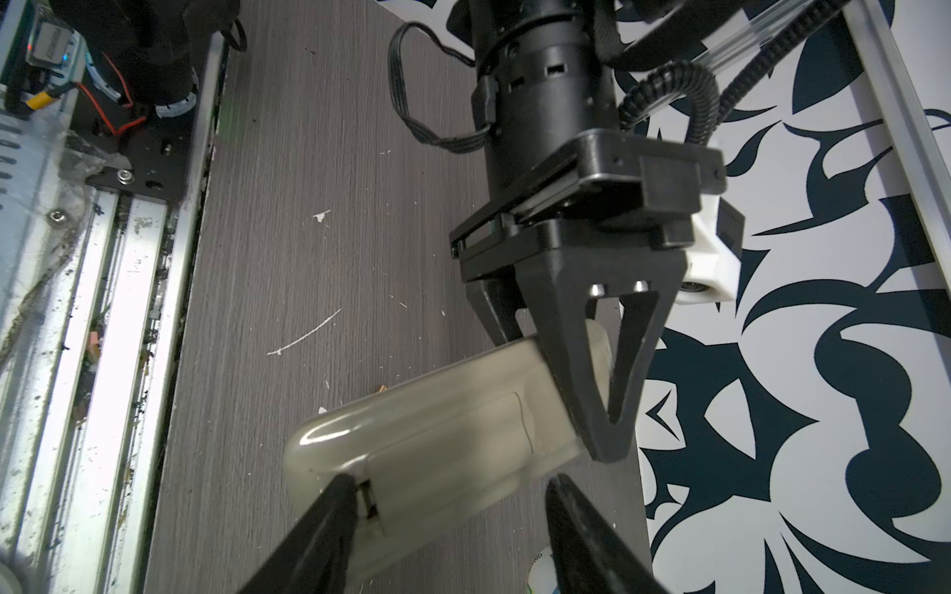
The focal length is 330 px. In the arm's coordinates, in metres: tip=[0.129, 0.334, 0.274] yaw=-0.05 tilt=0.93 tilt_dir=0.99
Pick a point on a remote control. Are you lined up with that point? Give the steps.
Remote control: at (437, 442)
Where the gripper would land if lowered straight down: (428, 483)
Error right in the image ≈ 0.002 m
Error up in the image ≈ 0.011 m
Image right, in the arm's axes = (cos(yaw), sin(yaw)) = (cos(-0.05), sin(-0.05)) = (0.999, -0.050)
Image up, in the arm's axes = (-sin(yaw), cos(yaw)) = (0.050, 0.999)
Move = error right · image right + error up · image up = 0.002 · (0.999, -0.050) + 0.011 · (0.050, 0.999) = (0.003, 0.011) m
Target = tip + move = (0.129, 0.334) + (0.003, 0.011) = (0.132, 0.345) m
Distance to move = √(0.003² + 0.011²) = 0.011 m
Lined up (within 0.02 m)? 0.011 < 0.02, so yes
